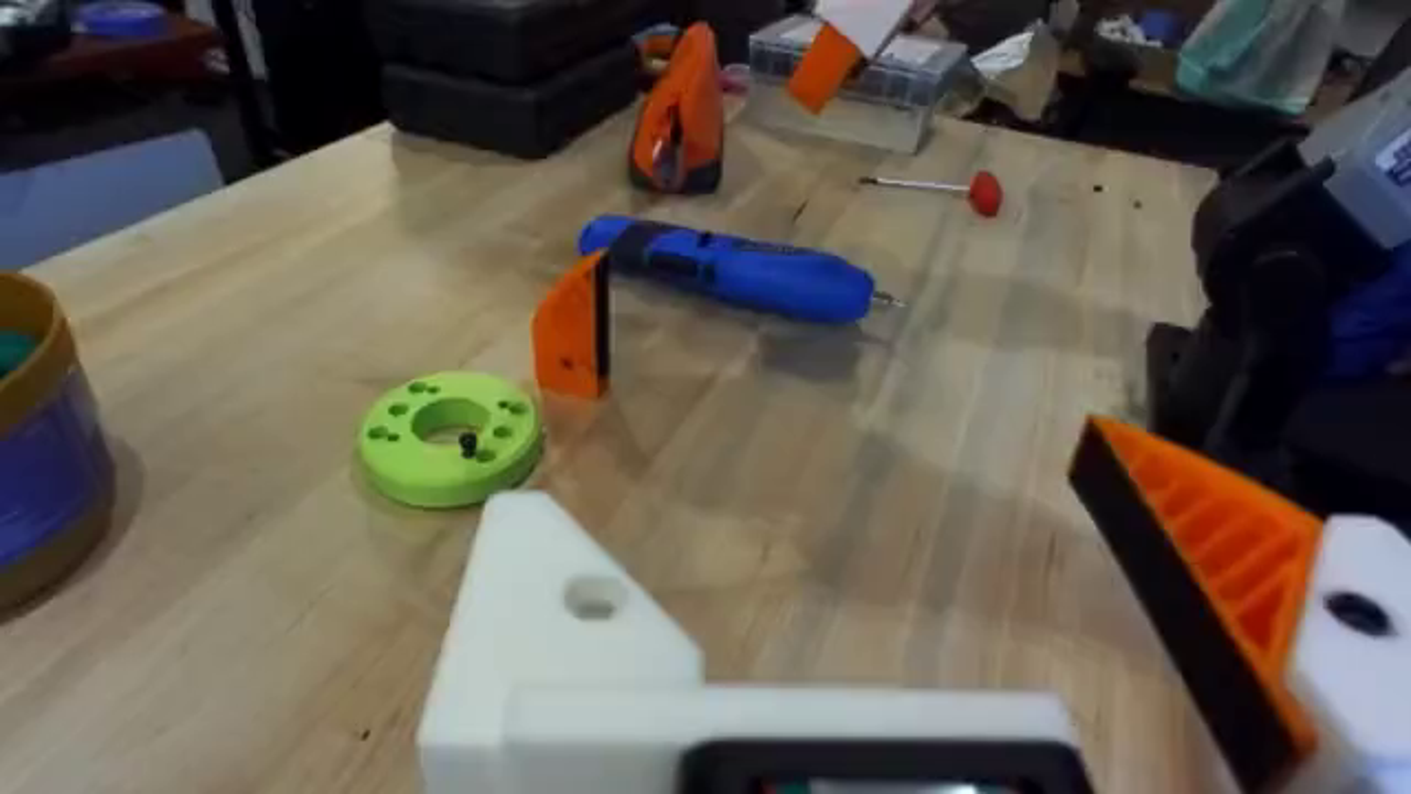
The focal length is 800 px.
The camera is 11 inches above the tabletop.
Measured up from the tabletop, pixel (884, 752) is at 8 inches.
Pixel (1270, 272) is 5 inches above the tabletop.
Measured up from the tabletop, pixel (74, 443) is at 2 inches.
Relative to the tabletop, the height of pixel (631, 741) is 8 inches.
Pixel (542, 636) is 7 inches above the tabletop.
